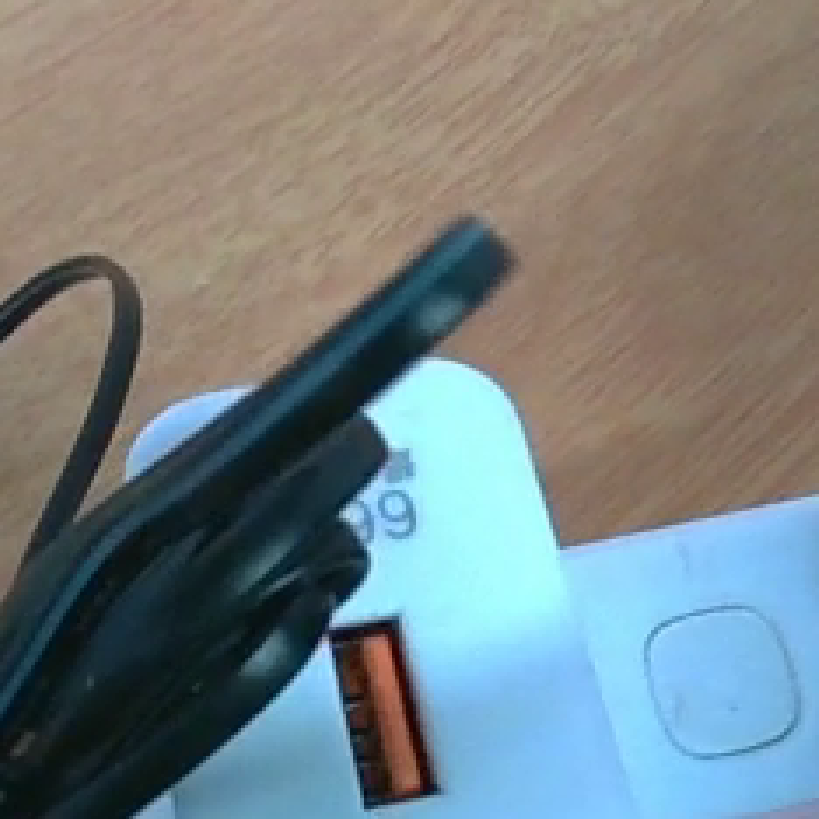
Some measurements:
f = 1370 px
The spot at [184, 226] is zero centimetres above the work surface.
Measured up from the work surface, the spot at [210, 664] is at nine centimetres.
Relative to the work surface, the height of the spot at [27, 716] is nine centimetres.
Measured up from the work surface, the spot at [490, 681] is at eight centimetres.
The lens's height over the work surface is seventeen centimetres.
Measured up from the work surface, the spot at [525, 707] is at eight centimetres.
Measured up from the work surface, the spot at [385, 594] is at eight centimetres.
